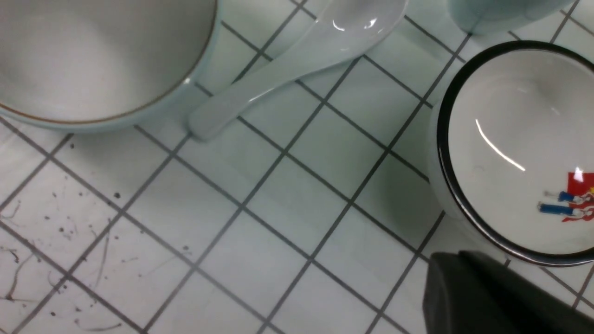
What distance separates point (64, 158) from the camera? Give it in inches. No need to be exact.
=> Approximately 9 inches.
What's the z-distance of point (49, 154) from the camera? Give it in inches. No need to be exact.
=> Approximately 9 inches.
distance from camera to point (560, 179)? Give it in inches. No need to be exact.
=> Approximately 10 inches.
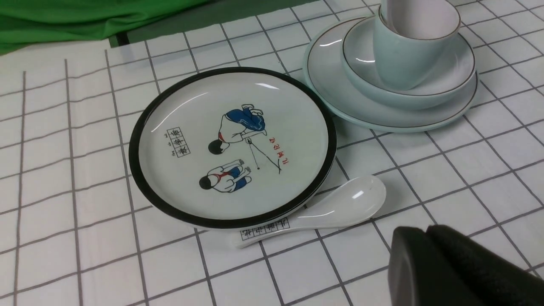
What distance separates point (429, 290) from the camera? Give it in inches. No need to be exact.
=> Approximately 3 inches.
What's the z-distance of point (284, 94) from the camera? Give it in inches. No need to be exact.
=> Approximately 16 inches.
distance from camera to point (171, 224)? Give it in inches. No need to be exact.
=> Approximately 13 inches.
